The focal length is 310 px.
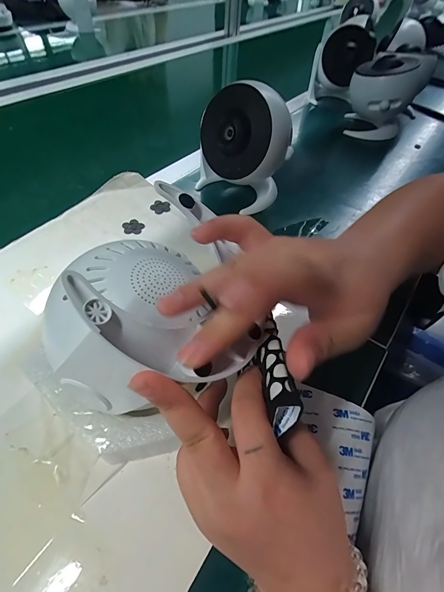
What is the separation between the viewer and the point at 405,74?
52.9 cm

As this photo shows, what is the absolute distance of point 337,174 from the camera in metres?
0.512

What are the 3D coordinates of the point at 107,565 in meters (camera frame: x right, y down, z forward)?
(-0.069, 0.161, 0.188)

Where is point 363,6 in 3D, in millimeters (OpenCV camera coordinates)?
(480, -985, 1069)

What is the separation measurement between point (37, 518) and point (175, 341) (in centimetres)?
16.2

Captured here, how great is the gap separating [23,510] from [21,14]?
5.082 feet

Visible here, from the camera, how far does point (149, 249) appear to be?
0.200 metres

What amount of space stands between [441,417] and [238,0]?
1.383m

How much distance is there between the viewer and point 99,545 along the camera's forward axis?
7.59 inches

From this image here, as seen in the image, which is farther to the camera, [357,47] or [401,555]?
[357,47]

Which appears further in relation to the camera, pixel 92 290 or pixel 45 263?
pixel 45 263

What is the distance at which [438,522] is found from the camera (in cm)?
18.4

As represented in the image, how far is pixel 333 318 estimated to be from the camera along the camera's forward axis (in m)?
0.160

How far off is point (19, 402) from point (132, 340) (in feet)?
0.546

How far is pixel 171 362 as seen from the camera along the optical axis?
0.150m

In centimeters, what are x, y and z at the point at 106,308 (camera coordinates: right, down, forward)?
(-5.2, 0.5, 14.0)

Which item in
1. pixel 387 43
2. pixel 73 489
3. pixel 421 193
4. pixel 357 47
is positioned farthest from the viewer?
pixel 387 43

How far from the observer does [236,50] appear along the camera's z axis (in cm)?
115.1

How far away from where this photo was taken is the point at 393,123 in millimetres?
599

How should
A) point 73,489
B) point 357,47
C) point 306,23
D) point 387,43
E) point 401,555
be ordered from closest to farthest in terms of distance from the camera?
point 401,555 < point 73,489 < point 357,47 < point 387,43 < point 306,23

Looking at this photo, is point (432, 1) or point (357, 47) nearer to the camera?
point (357, 47)

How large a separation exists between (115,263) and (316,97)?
0.764 meters

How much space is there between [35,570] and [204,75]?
4.757ft
